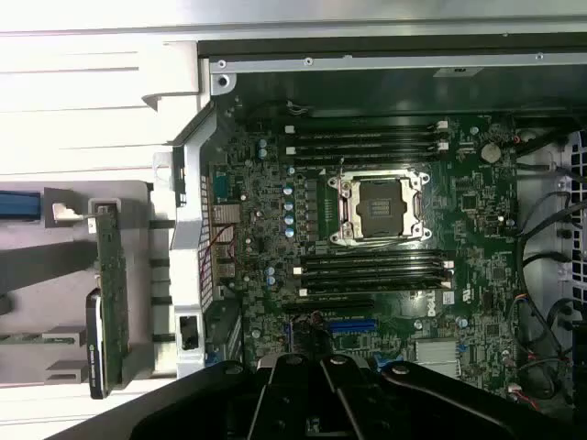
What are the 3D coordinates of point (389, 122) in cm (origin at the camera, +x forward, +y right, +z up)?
(35.6, 9.5, 10.1)

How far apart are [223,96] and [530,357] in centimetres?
38.9

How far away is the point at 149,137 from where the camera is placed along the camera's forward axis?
0.371 metres

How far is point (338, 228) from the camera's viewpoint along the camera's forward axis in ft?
1.179

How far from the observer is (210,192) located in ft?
1.081

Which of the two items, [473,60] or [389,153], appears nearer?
[473,60]

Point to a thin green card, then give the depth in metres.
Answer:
(111, 284), 0.312 metres

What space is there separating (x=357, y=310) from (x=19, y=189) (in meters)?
0.360

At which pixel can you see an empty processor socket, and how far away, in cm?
(381, 207), 36.0 cm

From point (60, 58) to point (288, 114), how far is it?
24.9cm

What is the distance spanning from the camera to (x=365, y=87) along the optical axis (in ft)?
0.844

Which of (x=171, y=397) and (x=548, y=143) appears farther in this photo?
(x=548, y=143)

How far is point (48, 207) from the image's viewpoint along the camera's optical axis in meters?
0.330

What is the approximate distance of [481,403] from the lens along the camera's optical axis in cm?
8.5

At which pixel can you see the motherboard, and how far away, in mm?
(368,275), 362 mm

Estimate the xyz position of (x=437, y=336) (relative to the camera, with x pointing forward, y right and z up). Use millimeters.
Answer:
(368, 149, -116)

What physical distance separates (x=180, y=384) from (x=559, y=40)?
0.878ft

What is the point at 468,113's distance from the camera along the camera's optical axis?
0.363 m

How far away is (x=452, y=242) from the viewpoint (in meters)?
0.366

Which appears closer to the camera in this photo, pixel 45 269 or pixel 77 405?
pixel 45 269
